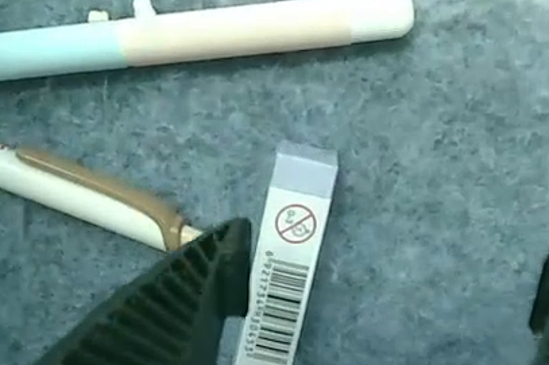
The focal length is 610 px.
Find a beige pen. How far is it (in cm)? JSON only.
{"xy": [8, 171], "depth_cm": 15.6}
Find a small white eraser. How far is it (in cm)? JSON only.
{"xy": [285, 280], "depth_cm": 15.1}
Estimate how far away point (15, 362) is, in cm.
17.7
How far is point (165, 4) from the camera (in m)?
0.16
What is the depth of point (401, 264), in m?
0.16
